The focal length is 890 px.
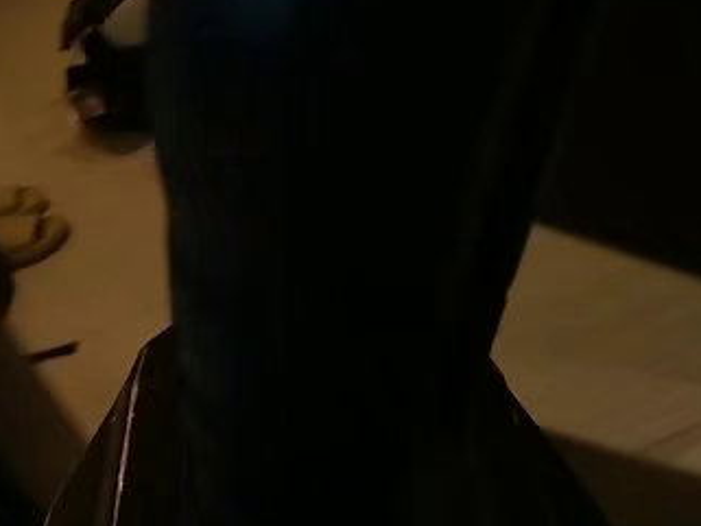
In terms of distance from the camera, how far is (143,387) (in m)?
0.07

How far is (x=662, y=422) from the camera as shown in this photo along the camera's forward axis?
916 millimetres

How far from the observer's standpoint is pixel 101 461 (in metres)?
0.07

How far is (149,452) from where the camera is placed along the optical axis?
2.77 inches

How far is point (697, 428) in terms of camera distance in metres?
0.90
